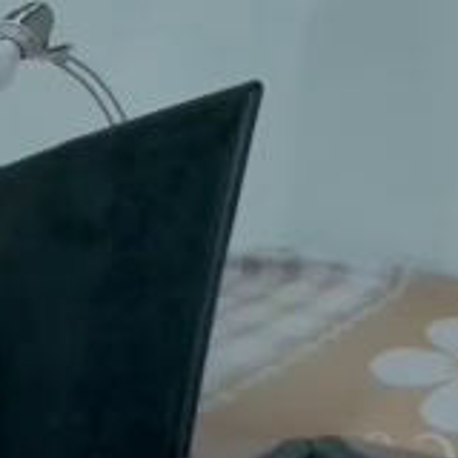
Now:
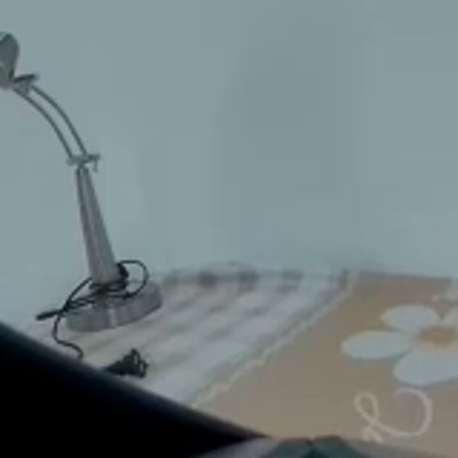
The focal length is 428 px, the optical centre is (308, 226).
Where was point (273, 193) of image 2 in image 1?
[326, 175]
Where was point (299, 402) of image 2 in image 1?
[303, 430]
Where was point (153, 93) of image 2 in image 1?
[208, 64]
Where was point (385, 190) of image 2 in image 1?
[448, 179]
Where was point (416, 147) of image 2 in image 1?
out of view
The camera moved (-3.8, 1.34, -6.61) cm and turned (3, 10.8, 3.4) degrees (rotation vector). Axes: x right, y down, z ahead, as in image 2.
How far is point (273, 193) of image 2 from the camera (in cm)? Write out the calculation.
In image 1: (326, 175)
Lens distortion: small
Corrected for the turn = (326, 175) rotated by (-3, -10.8, -3.4) degrees = (243, 199)
Parallax in x = 243 − 273 = -30 px
Pixels from centre = 243 − 308 = -65 px
Depth = (focal length × move right − pixels from centre × move ahead) / parallax = (428 × (-3.8) − (-65) × (-6.61)) / (-30) = (-1626.4 − 429.65) / (-30) = -2056.05 / (-30) = 68.5 cm
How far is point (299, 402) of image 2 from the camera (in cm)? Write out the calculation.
In image 1: (303, 430)
Lens distortion: too large to triangulate
Estimated depth ≈ 33.0 cm
